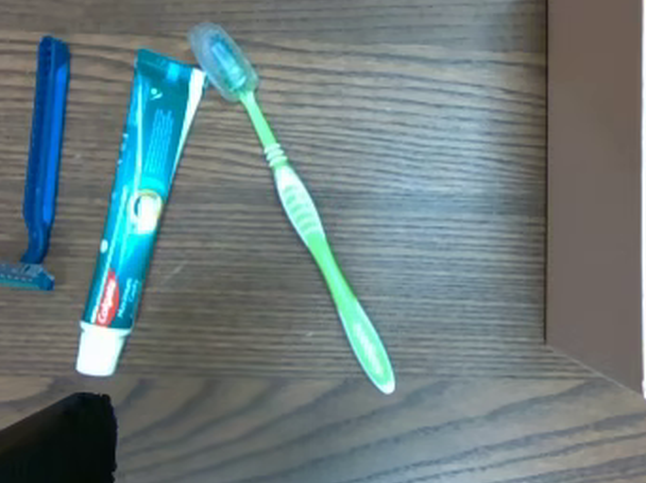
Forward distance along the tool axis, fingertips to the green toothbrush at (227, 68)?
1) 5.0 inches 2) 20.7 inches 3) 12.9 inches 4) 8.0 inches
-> 4)
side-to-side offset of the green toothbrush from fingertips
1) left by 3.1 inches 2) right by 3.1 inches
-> 1)
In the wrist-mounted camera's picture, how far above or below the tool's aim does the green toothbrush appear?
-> up by 0.4 inches
